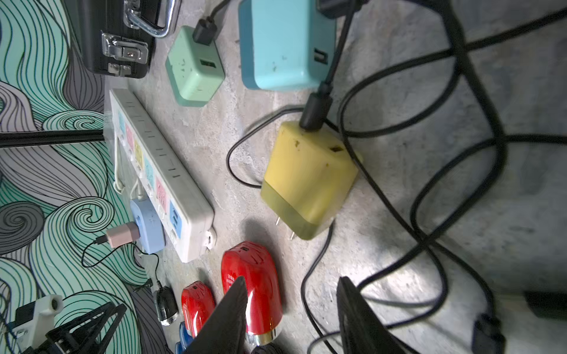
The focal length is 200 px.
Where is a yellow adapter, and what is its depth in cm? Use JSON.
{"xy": [311, 171], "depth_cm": 9.3}
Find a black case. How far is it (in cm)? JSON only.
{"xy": [95, 17], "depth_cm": 19.9}
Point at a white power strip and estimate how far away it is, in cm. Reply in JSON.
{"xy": [184, 209], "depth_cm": 21.1}
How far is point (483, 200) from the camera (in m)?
0.076
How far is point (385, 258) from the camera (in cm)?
10.6
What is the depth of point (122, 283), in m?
0.646
